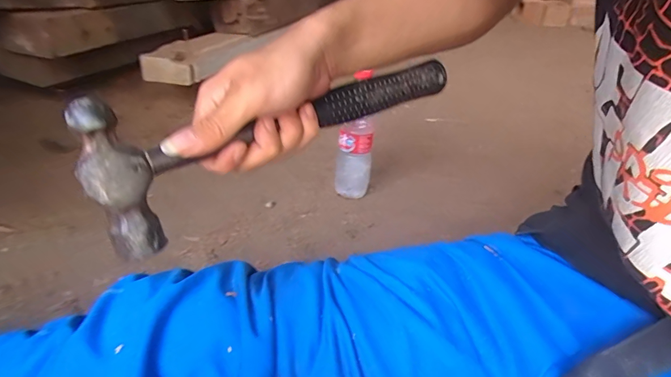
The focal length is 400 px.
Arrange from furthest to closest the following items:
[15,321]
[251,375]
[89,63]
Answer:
1. [89,63]
2. [15,321]
3. [251,375]

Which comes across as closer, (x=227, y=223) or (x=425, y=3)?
(x=425, y=3)

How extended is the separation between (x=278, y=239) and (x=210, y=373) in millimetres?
324

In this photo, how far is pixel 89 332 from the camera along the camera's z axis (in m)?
0.305

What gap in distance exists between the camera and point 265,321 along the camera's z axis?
0.308m

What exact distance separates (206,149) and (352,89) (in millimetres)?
130

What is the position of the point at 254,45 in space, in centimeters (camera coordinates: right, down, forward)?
(-23.0, -40.5, 111.8)

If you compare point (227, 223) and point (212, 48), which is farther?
point (212, 48)

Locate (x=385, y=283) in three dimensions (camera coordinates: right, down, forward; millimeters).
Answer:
(43, 83, 343)

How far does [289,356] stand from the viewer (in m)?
0.301

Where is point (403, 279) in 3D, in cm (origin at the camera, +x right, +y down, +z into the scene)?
(5.9, 8.0, 34.5)

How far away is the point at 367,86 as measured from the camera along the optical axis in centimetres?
32.9

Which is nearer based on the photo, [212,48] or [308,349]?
[308,349]

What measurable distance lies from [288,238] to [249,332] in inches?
12.34

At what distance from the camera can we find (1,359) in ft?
1.015

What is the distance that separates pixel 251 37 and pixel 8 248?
2.618 feet

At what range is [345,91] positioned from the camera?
31.7cm

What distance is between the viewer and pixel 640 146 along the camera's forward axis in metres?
0.194

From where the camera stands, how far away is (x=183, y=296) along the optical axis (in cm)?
31.7

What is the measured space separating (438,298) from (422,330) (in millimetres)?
31

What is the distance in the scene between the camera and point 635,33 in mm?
190

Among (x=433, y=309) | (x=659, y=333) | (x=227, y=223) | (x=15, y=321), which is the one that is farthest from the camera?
(x=227, y=223)

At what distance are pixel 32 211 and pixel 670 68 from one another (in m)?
0.780
